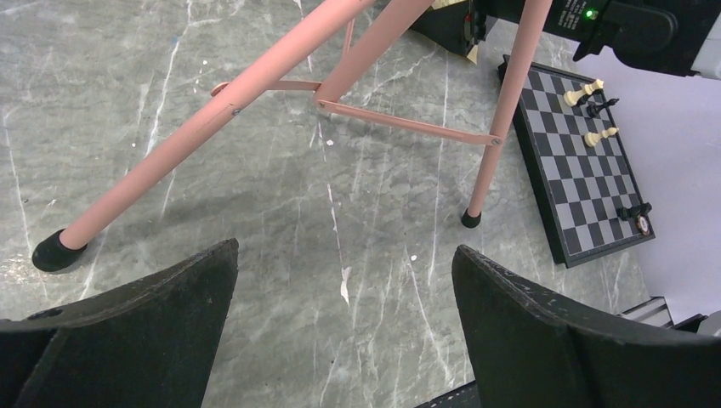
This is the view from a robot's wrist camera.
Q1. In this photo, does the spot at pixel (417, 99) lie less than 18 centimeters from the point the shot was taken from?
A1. no

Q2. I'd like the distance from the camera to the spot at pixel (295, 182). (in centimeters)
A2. about 32.6 centimeters

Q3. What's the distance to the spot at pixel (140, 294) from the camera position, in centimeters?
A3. about 8.9 centimeters

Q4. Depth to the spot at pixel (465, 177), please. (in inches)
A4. about 17.8 inches

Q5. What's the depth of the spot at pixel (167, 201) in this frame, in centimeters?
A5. about 26.7 centimeters

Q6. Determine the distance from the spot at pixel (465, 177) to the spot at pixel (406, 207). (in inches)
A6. about 4.3 inches

